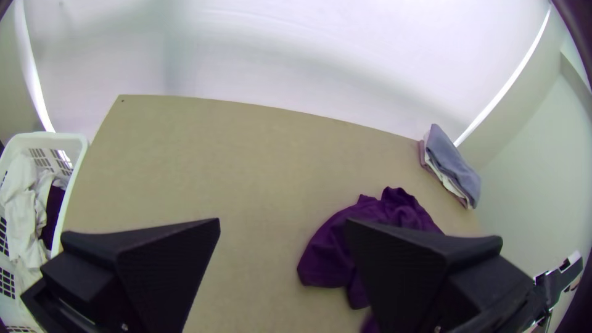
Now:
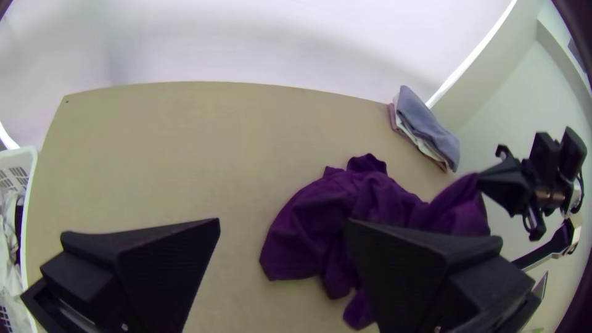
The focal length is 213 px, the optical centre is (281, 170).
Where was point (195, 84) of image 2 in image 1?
[249, 106]
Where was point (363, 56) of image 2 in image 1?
[399, 94]
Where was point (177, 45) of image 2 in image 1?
[234, 68]
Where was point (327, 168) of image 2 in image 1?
[361, 196]
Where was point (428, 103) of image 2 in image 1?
[456, 142]
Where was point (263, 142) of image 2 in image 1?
[307, 167]
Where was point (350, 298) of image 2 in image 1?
[368, 312]
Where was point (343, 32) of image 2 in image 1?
[383, 71]
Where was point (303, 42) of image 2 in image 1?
[347, 78]
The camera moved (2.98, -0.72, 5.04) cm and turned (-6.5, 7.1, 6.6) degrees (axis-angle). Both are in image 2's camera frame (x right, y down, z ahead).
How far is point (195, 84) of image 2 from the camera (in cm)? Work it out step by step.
Match in image 1: (249, 106)
Lens distortion: too large to triangulate
Estimated depth: about 40.5 cm
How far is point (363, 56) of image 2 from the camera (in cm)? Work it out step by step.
Match in image 1: (399, 94)
Lens distortion: too large to triangulate
Estimated depth: about 57.2 cm
